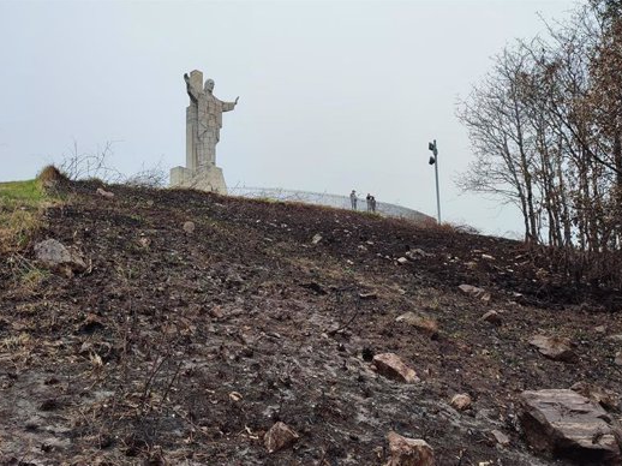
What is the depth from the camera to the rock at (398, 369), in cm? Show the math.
Edges: (374, 355), (419, 381)
Physical size across the view ≈ 35.6 cm
Apparent size = √((419 − 374)² + (381 − 355)²) = 52 px
Focal length ≈ 580 px
Distance = focal length × physical size / apparent size = 580 × 35.6 / 52 = 397.1 cm
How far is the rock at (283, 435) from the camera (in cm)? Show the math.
Edges: (266, 450), (294, 430)
Physical size across the view ≈ 16.7 cm
Apparent size = √((294 − 266)² + (450 − 430)²) = 34 px
Distance = focal length × physical size / apparent size = 580 × 16.7 / 34 = 284.9 cm
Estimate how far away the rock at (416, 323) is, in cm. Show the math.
Edges: (396, 317), (437, 330)
Physical size across the view ≈ 37.7 cm
Apparent size = √((437 − 396)² + (330 − 317)²) = 43 px
Distance = focal length × physical size / apparent size = 580 × 37.7 / 43 = 508.5 cm
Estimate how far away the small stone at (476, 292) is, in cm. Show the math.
Edges: (458, 286), (490, 297)
Physical size across the view ≈ 41.2 cm
Apparent size = √((490 − 458)² + (297 − 286)²) = 34 px
Distance = focal length × physical size / apparent size = 580 × 41.2 / 34 = 702.8 cm
